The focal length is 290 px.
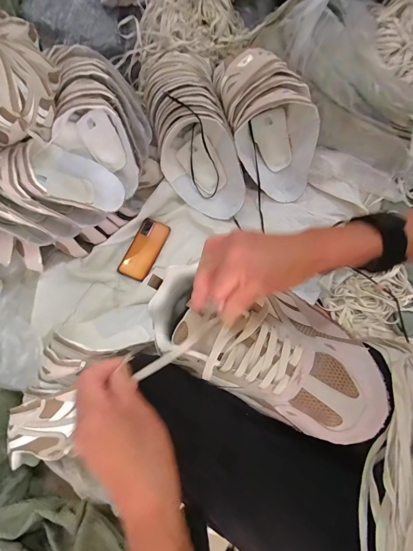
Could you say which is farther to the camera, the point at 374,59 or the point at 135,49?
the point at 135,49

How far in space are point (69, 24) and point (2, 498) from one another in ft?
3.808

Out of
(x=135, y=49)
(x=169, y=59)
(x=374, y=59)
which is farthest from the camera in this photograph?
(x=135, y=49)

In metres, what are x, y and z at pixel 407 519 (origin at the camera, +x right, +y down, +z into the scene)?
(0.181, 0.219, 0.264)

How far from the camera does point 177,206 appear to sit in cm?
78.1

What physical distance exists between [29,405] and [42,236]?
1.130 feet

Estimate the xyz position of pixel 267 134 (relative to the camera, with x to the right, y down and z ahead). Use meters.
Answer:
(0.157, -0.364, 0.757)

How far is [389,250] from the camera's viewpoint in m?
0.262

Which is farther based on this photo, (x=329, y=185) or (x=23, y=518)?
(x=329, y=185)

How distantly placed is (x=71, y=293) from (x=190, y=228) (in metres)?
0.338

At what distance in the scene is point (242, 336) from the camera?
31.2cm

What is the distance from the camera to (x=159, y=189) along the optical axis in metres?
0.761

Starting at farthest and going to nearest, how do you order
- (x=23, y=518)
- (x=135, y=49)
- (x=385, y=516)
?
(x=135, y=49) → (x=23, y=518) → (x=385, y=516)

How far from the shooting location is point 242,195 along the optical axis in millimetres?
744

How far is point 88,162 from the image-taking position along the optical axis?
0.680m

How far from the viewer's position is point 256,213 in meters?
0.787

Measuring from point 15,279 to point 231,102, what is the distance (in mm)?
690

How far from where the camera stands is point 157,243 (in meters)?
0.768

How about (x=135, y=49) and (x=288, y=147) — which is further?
(x=135, y=49)

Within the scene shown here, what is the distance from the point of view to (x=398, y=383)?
30.2 cm

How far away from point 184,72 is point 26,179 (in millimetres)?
447

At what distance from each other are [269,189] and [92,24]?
67.7cm

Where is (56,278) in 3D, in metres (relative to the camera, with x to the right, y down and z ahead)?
(-0.368, 0.008, 0.721)
